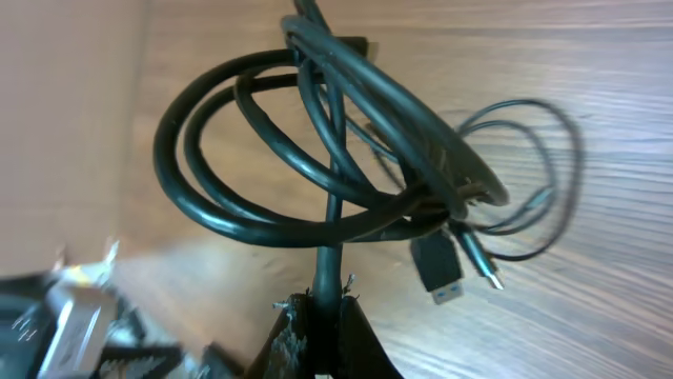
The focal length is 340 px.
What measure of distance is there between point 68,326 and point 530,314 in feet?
1.286

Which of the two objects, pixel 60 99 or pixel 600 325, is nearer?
pixel 600 325

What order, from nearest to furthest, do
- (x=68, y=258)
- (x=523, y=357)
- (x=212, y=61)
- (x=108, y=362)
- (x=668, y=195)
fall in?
(x=108, y=362) < (x=668, y=195) < (x=523, y=357) < (x=212, y=61) < (x=68, y=258)

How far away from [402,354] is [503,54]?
1.233 ft

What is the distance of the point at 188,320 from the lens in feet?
2.208

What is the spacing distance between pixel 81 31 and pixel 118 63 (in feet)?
0.284

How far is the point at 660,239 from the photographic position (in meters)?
0.301

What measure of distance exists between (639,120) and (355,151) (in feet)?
0.973

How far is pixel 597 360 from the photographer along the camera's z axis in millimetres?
324

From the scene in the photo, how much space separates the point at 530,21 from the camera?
35.8cm

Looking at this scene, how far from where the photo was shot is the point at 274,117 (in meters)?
0.553

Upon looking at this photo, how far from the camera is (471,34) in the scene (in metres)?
0.391

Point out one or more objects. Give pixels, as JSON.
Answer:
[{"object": "coil", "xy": [263, 215]}, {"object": "USB plug", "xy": [440, 270]}]

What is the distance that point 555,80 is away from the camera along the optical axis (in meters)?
0.345

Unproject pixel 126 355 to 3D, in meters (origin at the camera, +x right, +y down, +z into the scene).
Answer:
(-0.155, 0.125, 0.252)

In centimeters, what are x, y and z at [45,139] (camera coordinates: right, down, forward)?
(-58.4, -9.8, 68.5)

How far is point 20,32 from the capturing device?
2.009ft

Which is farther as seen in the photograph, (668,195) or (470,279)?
(470,279)
